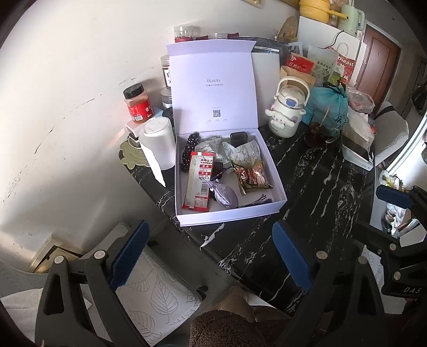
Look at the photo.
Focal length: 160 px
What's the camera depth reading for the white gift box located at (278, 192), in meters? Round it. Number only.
0.35

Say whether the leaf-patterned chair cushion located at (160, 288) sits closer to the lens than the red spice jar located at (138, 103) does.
no

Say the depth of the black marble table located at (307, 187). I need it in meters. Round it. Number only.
0.39

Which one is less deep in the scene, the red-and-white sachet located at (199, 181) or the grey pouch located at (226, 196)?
grey pouch

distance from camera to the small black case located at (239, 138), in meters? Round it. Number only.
0.43

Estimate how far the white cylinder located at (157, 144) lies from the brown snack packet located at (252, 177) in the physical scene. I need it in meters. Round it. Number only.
0.22

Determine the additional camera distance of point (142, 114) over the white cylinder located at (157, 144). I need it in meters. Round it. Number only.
0.07

